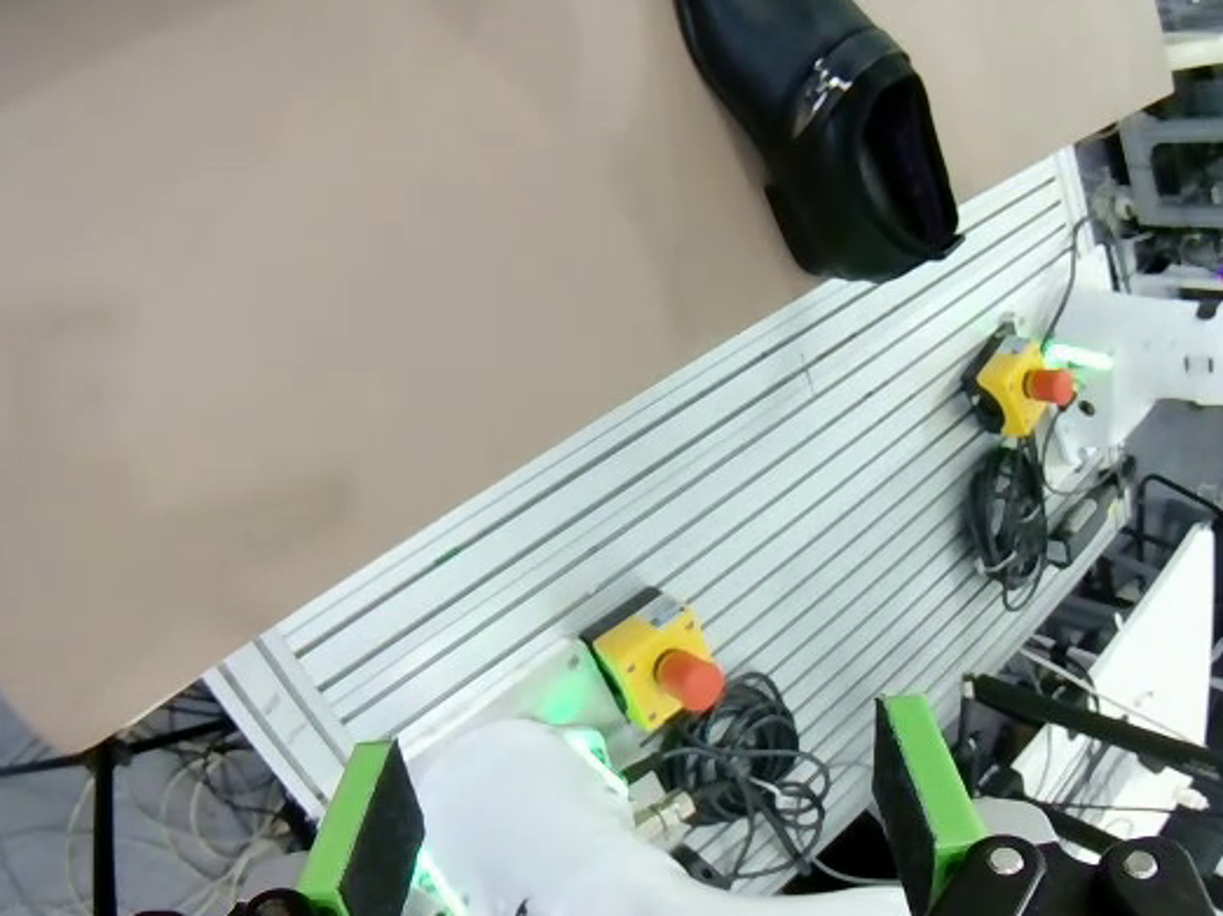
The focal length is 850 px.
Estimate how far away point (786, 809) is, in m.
0.81
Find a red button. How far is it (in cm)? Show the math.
Position in the image: (692, 678)
Edges: (664, 654), (717, 699)
Size in the image = sqrt((717 - 664)**2 + (699 - 654)**2) = 70 px
Real size ~ 5.1 cm
Depth = focal length * real size / size in the image = 850 * 5.1 / 70 = 61.9 cm
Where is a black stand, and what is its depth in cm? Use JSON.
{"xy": [104, 842], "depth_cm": 62.9}
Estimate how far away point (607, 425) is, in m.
0.63
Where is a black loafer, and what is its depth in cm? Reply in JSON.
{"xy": [818, 85], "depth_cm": 40.8}
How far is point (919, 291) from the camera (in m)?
0.78
